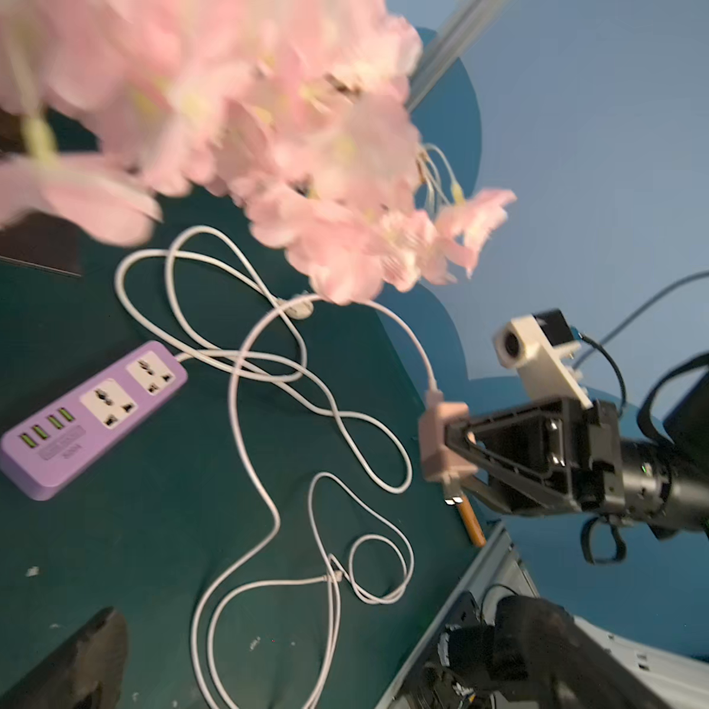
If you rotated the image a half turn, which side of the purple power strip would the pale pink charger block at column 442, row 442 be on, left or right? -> left
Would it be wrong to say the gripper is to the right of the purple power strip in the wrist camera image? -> no
